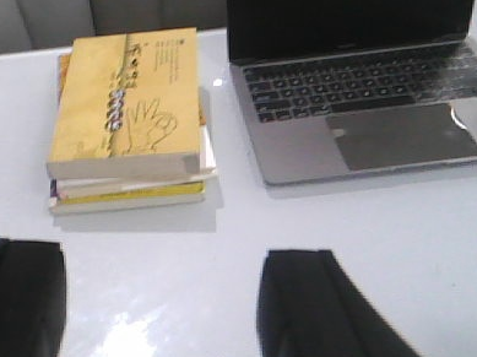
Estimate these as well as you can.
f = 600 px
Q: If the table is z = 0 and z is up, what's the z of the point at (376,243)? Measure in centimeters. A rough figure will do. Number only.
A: 0
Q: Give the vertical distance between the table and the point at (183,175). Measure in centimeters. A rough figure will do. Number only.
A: 3
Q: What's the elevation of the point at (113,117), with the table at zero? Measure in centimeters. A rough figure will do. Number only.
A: 6
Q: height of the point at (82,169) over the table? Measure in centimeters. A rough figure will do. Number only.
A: 5
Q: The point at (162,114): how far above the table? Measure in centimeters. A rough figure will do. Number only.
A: 7
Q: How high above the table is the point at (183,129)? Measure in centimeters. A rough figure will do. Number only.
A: 7
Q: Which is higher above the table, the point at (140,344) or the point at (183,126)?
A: point at (183,126)
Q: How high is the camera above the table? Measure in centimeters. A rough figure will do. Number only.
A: 45
